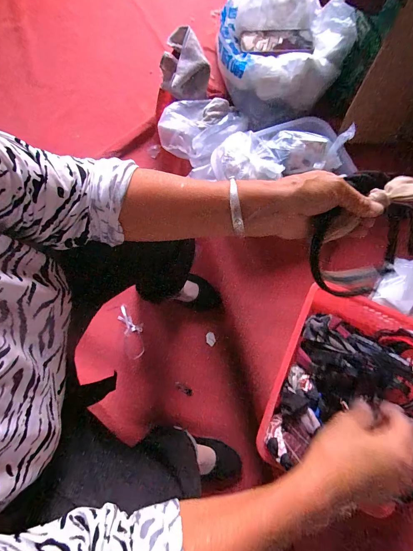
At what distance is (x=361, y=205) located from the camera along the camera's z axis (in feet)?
0.90

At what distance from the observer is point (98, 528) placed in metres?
0.26

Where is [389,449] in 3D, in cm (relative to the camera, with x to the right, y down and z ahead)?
(16.4, 15.5, 27.4)

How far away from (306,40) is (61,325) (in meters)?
0.86

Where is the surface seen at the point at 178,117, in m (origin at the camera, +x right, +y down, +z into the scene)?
(-0.063, -0.358, 0.613)

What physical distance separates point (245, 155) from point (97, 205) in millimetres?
354

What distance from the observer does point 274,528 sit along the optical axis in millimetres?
253

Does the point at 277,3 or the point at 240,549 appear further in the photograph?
the point at 277,3

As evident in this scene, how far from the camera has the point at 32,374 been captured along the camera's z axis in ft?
0.86

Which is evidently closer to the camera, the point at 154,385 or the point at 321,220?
the point at 321,220

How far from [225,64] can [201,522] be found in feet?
2.58

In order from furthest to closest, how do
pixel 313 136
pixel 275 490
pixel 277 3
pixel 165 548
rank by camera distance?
pixel 277 3 → pixel 313 136 → pixel 275 490 → pixel 165 548

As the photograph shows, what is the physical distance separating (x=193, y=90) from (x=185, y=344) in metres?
0.65

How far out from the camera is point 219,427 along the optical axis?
726mm

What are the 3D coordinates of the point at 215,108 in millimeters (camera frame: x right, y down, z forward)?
(21, -388, 631)

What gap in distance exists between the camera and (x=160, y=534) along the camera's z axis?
0.830ft

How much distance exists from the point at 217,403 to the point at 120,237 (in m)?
0.58

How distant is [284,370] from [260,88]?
1.973ft

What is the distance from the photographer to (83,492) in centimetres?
32.8

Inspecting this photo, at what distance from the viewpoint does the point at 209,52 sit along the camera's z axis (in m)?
0.72

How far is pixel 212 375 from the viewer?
0.76m

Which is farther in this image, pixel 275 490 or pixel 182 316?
pixel 182 316

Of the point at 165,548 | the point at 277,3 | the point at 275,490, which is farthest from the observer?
the point at 277,3
